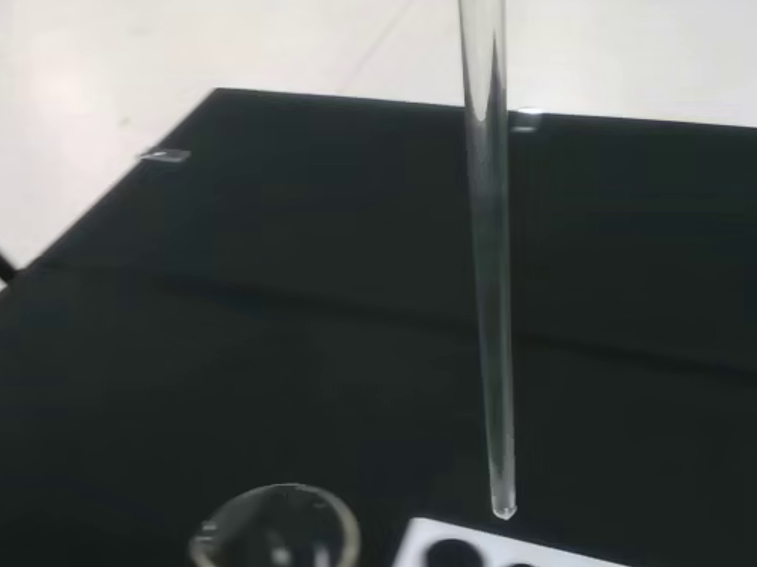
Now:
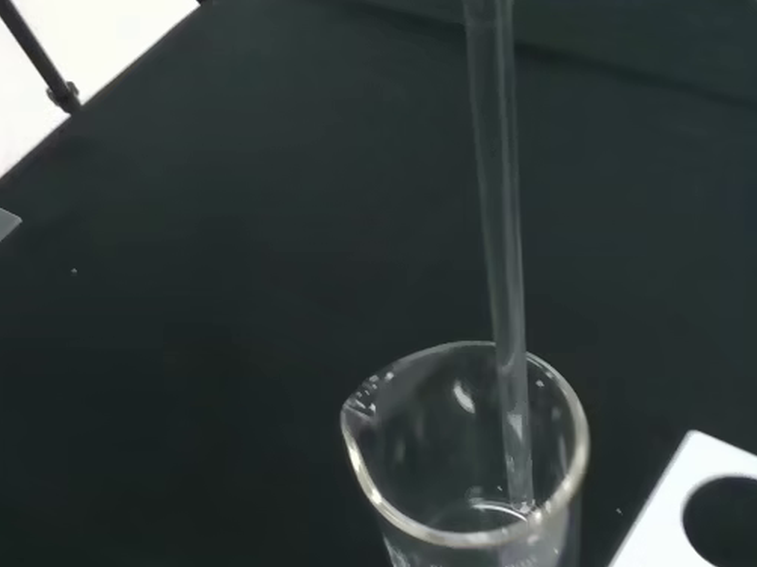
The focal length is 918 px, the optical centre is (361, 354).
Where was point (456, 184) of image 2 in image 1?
[242, 397]
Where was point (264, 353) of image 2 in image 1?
[111, 541]
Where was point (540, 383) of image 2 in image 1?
[322, 504]
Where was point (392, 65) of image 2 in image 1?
[179, 318]
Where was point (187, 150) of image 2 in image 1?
[19, 398]
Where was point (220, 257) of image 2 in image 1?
[62, 475]
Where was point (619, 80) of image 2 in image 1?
[346, 313]
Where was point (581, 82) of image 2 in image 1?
[320, 317]
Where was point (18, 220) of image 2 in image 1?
out of view
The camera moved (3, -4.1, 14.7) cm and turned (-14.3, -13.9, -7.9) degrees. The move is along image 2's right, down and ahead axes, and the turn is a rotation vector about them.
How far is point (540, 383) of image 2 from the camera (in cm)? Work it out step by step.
Same point in image 1: (322, 504)
Lens distortion: small
Without the rotation = (322, 504) rotated by (14.3, 13.9, 7.9) degrees = (542, 282)
Disparity in y = 282 - 383 = -101 px
Pixels from centre = 282 - 354 = -72 px
Depth = (focal length * move down - pixels from centre * move ahead) / disparity = (918 * (-4.1) - (-72) * 14.7) / (-101) = (-3763.8 - (-1058.4)) / (-101) = -2705.4 / (-101) = 26.8 cm
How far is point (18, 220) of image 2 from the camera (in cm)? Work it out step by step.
Same point in image 1: out of view, so can't triangulate
Estimated depth: about 51.0 cm
